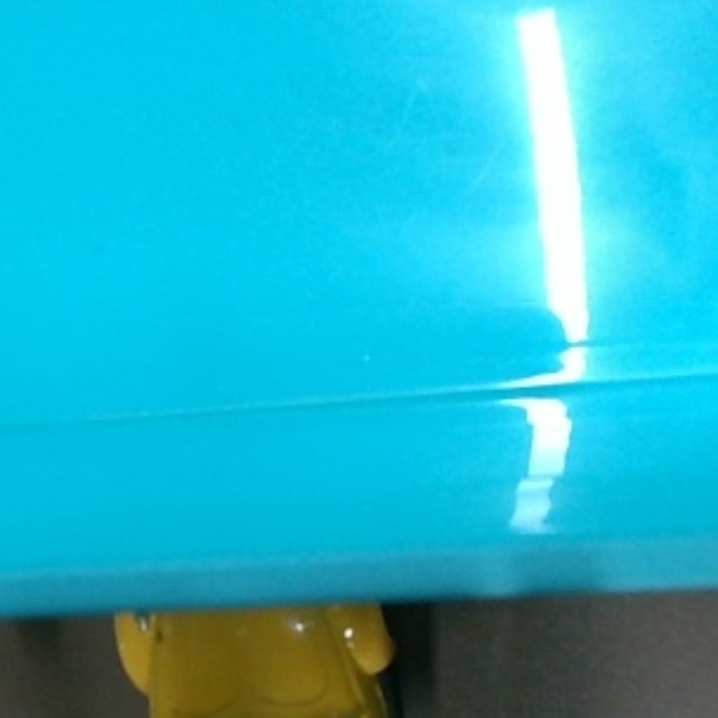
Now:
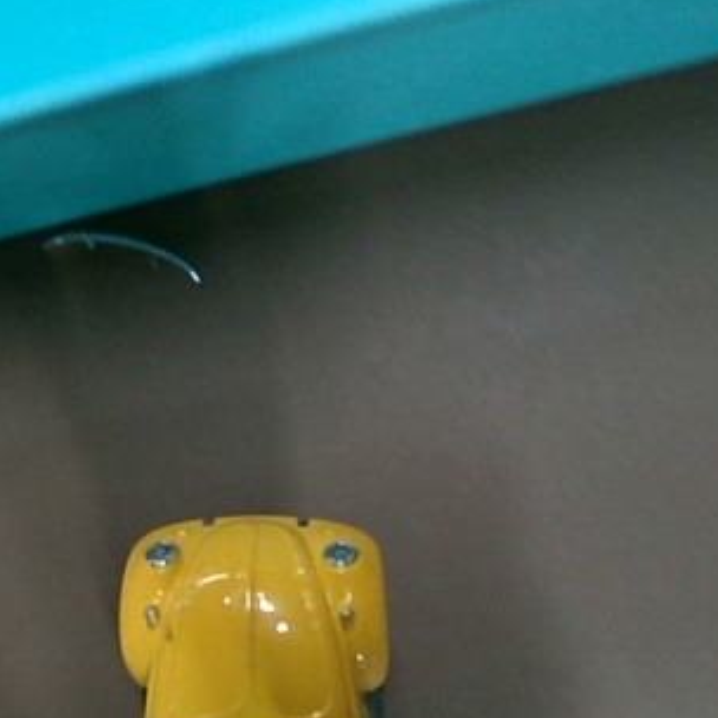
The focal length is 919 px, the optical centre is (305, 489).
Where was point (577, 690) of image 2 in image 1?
out of view
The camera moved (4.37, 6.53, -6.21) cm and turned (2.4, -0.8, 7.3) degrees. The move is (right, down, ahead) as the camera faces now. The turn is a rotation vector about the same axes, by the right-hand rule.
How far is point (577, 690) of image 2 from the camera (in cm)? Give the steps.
Match in image 1: out of view, so can't triangulate
Depth ≈ 23.7 cm
